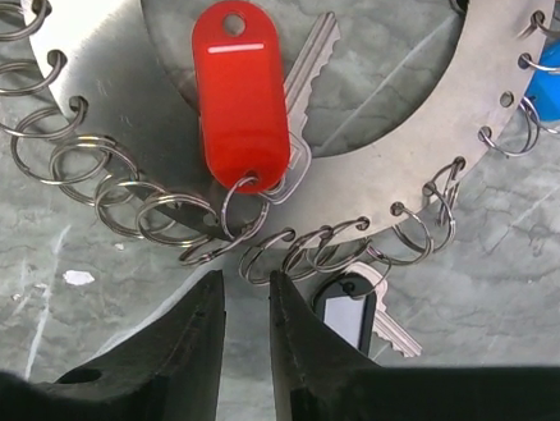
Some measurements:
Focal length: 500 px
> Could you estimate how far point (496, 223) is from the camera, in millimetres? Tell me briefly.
The estimated depth of point (496, 223) from the camera is 179 millimetres.
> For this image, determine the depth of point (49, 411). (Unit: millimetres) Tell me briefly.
Looking through the camera, point (49, 411) is about 42 millimetres away.
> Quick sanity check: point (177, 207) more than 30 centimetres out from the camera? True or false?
false
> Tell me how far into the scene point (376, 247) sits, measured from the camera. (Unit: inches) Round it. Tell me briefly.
In this image, the depth of point (376, 247) is roughly 7 inches.
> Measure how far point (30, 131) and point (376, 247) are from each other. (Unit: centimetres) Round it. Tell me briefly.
In the real scene, point (30, 131) and point (376, 247) are separated by 11 centimetres, point to point.
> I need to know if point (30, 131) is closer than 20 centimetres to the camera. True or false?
true
